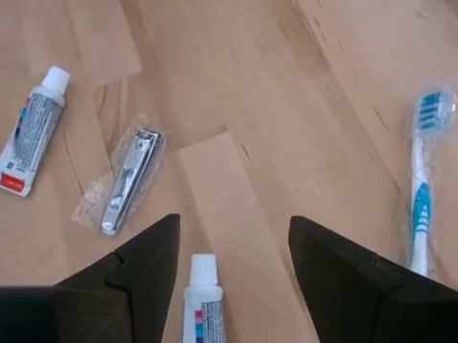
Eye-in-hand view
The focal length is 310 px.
Q1. Is the robot's tool lined up with the wrapped nail clipper at [124, 181], allowing 40 millimeters of error?
A1. no

Q2. Shift the hand to face the small white tube at [202, 310]: how much over and up or down? (in millimetres) Roughly is fine.
A2. 16 left; 81 down

Q3. What is the distance that the fingertips are from the wrapped blue toothbrush at [422, 181]? (in millimetres) Roughly is fine. Number only.
A3. 155

Q4. How much does the wrist need to advance for the fingertips to be even with the wrapped nail clipper at [124, 181]? (in millimetres) Roughly is fine. Number only.
A4. 108

